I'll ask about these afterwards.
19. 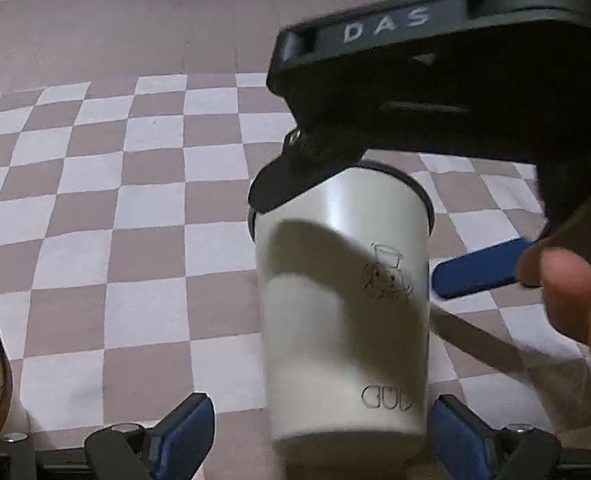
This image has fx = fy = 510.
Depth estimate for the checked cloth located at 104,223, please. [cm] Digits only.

27.5

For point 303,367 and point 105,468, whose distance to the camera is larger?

point 303,367

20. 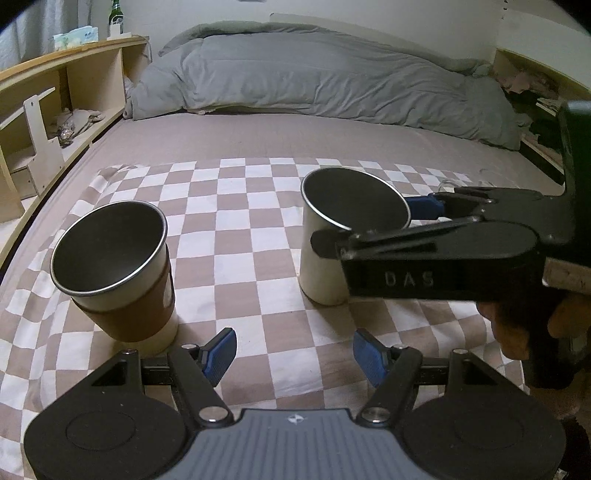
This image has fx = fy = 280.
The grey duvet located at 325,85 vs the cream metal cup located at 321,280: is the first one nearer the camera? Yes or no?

No

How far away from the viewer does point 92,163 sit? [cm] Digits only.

49.6

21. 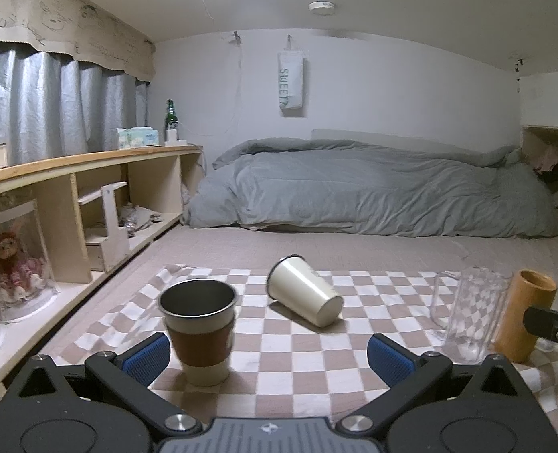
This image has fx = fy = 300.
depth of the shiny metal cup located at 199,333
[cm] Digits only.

26.2

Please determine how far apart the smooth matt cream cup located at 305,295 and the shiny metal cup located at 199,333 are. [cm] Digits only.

19.0

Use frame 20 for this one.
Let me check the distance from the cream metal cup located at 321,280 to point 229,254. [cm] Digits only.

11.0

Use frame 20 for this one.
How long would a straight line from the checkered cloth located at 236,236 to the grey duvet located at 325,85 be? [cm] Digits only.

84.6

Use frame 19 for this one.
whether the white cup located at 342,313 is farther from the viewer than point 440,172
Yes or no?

No

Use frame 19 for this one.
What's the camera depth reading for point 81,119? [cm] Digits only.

34.8

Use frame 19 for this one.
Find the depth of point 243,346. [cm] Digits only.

22.9

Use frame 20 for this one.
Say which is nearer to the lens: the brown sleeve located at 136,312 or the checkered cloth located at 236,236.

brown sleeve

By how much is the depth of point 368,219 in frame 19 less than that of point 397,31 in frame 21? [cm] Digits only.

104.7

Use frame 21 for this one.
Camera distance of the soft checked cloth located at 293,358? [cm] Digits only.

34.6

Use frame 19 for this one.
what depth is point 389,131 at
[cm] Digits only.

12.7

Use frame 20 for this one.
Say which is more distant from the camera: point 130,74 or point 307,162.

point 130,74

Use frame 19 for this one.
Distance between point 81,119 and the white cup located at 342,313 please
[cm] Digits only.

27.7

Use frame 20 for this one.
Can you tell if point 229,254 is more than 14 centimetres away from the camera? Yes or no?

Yes

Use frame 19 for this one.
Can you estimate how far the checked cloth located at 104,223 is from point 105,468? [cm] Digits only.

21.2

